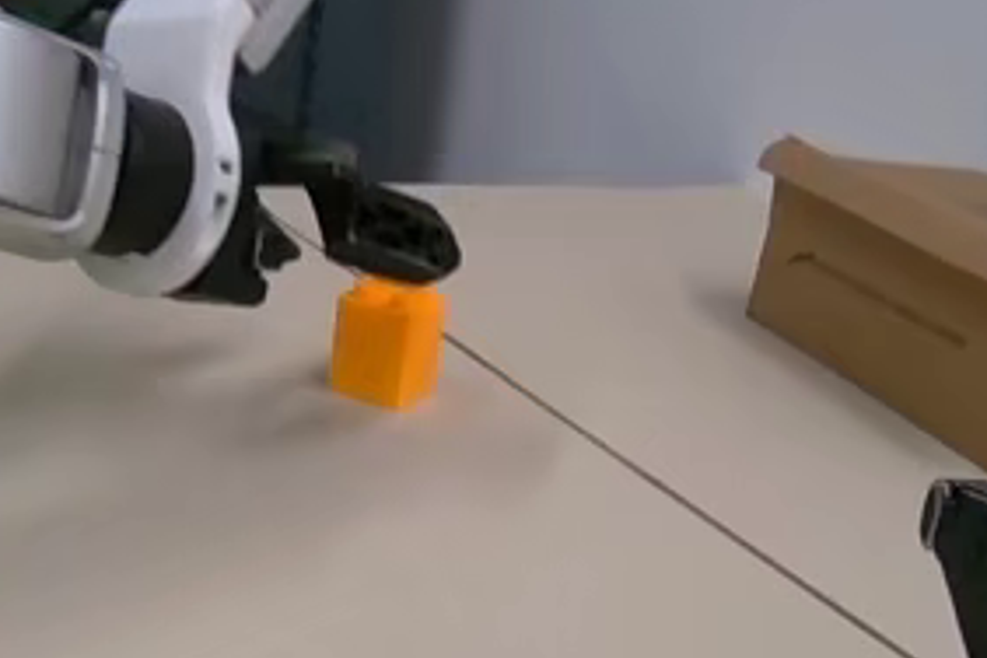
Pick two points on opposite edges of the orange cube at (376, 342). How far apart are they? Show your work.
True size ≈ 3.7 cm
Edge pixels: (338, 338), (438, 351)
Apparent size = sqrt((438 - 338)^2 + (351 - 338)^2) = 101 px
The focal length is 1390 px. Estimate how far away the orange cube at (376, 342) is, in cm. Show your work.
Depth = focal length * true size / apparent size = 1390 * 3.7 / 101 = 50.9 cm
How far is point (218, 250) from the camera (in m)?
0.405
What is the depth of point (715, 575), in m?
0.404
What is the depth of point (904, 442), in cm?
53.1
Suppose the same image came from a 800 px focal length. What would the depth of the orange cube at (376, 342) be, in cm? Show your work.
Depth = focal length * true size / apparent size = 800 * 3.7 / 101 = 29.3 cm
